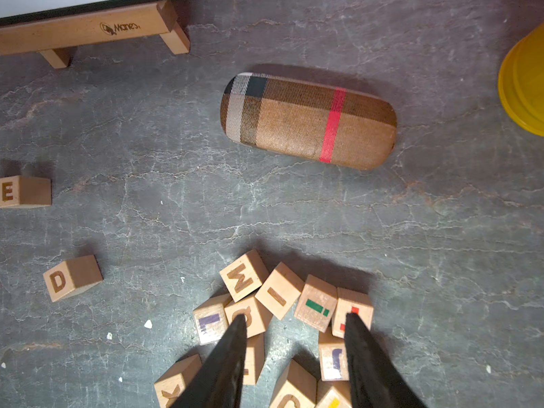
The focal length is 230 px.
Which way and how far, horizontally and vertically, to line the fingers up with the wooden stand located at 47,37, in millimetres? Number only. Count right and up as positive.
-240, 121
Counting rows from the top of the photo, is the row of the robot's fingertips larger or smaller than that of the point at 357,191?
larger
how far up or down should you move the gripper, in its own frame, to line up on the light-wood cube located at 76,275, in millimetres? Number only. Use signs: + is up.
-81
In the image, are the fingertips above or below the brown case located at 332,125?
below
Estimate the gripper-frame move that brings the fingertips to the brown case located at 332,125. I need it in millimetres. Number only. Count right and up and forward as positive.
31, 55, 136
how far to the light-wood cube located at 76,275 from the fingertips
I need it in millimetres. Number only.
264
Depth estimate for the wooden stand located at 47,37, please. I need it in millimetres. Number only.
220
